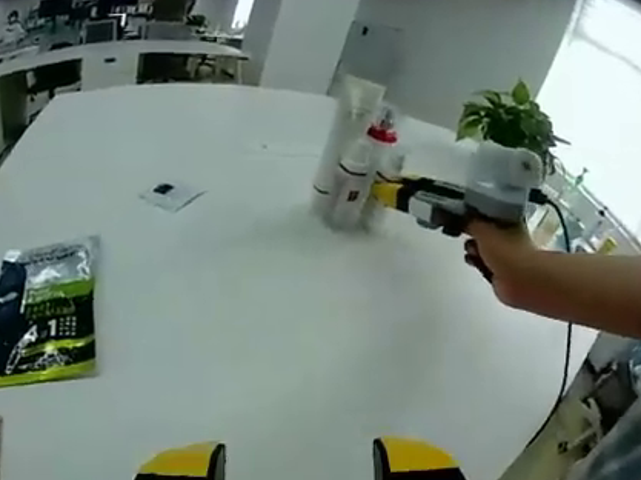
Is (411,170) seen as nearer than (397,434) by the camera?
No

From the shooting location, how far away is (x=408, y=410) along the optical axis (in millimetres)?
237

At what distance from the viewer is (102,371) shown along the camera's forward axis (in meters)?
0.18

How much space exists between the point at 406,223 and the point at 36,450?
0.52 metres

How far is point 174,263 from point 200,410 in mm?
150

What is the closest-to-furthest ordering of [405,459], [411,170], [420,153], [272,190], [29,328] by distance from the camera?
[405,459], [29,328], [272,190], [411,170], [420,153]

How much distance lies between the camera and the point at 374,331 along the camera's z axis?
0.976 feet

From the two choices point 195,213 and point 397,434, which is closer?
point 397,434

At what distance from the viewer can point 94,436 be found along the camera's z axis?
0.14 metres

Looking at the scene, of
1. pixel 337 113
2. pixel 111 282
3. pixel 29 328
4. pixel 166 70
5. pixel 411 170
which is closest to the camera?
pixel 29 328

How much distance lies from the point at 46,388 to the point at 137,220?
21.3 centimetres

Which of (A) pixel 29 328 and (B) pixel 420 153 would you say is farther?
(B) pixel 420 153

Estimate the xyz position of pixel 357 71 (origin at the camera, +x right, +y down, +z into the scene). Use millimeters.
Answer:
(428, -1866, 3224)

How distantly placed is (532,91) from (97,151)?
2655mm

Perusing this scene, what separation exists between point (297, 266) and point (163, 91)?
768 mm

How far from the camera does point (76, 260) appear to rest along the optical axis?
248 mm

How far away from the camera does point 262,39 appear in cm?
238.3

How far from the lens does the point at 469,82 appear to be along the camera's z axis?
2.30 m

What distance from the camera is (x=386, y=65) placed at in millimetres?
2931

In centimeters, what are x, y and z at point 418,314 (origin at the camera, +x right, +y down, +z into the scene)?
(10.8, 7.8, 33.7)

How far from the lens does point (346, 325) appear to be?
29.4 cm

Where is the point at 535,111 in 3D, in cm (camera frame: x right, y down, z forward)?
(73.1, -47.0, 87.0)

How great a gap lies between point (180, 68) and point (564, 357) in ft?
11.32
